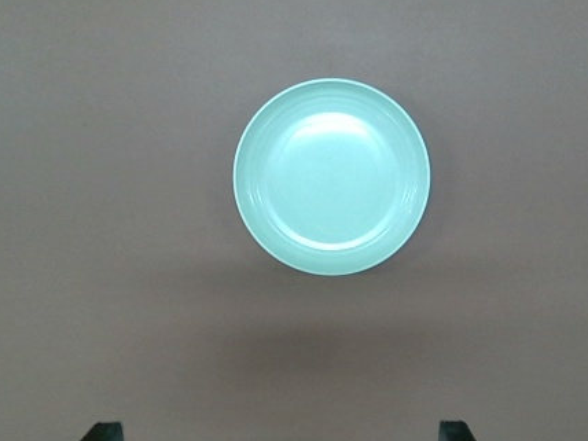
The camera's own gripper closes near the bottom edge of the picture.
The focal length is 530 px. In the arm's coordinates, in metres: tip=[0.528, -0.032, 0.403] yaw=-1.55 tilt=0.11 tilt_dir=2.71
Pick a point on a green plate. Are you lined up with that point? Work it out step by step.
Green plate: pixel (331, 177)
Where the gripper would land: (324, 218)
Error right in the picture: about 0.008 m
Error up in the picture: about 0.042 m
Picture right, in the arm's axes = (cos(yaw), sin(yaw)) = (cos(-1.55), sin(-1.55)) = (0.021, -1.000)
Picture up, in the arm's axes = (-sin(yaw), cos(yaw)) = (1.000, 0.021)
Move = error right * picture right + error up * picture up = 0.008 * (0.021, -1.000) + 0.042 * (1.000, 0.021) = (0.042, -0.007) m
Target = tip + move = (0.528, -0.032) + (0.042, -0.007) = (0.570, -0.039) m
Distance to move = sqrt(0.042^2 + (-0.007)^2) = 0.043 m
Lined up (within 0.02 m)? 0.043 >= 0.02, so no
